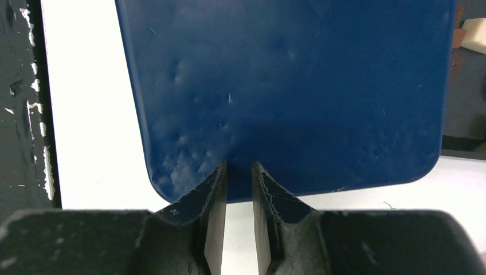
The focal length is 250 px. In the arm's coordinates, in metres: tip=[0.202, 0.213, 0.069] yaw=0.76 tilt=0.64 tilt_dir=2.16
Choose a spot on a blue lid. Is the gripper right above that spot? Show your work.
Blue lid: at (294, 85)
Going straight down, the gripper lands at: (238, 164)
Gap right in the image ≈ 0.033 m
Gap up in the image ≈ 0.047 m
Image right, in the arm's axes = (cos(yaw), sin(yaw)) = (cos(0.76), sin(0.76)) = (0.725, 0.689)
Image up, in the arm's axes = (-sin(yaw), cos(yaw)) = (-0.689, 0.725)
Move = gap right × image right + gap up × image up = 0.033 × (0.725, 0.689) + 0.047 × (-0.689, 0.725) = (-0.008, 0.057) m
Goal = tip + move = (0.202, 0.213) + (-0.008, 0.057) = (0.194, 0.270) m
Length of the move = √((-0.008)² + 0.057²) = 0.058 m
Lined up (within 0.02 m)? 0.058 ≥ 0.02, so no
